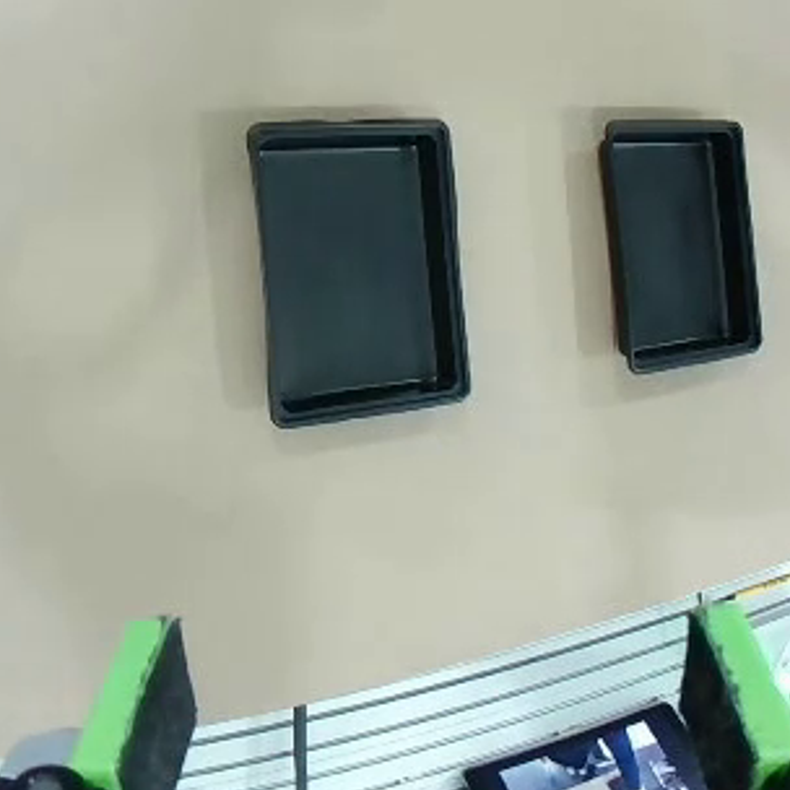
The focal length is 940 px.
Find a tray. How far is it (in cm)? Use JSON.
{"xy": [365, 315], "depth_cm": 62.7}
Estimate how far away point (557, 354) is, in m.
0.694
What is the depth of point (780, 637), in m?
0.984
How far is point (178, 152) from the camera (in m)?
0.570
